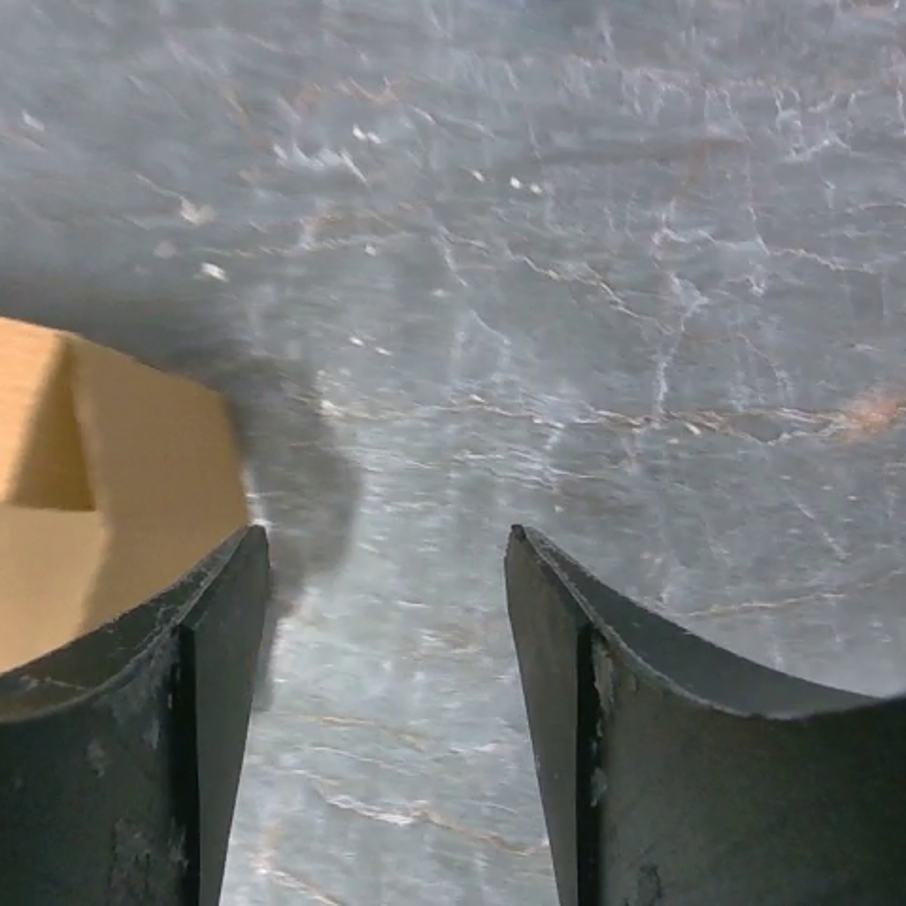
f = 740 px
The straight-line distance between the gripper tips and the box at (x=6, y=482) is 109 millimetres.
